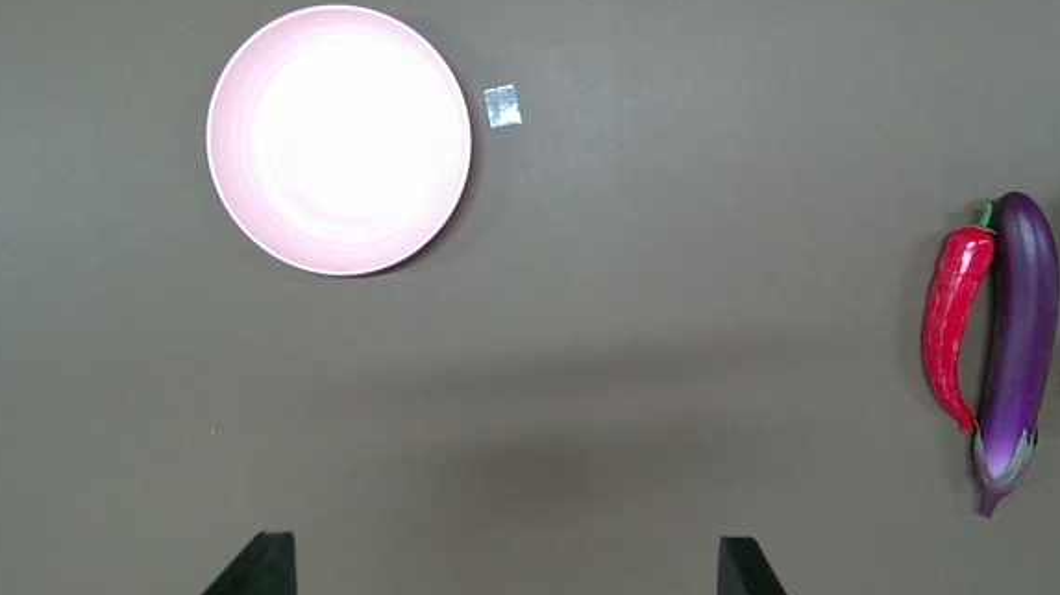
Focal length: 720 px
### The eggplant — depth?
Approx. 51.5 centimetres

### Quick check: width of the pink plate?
Approx. 19.6 centimetres

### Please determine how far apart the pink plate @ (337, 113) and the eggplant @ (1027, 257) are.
Approx. 52.1 centimetres

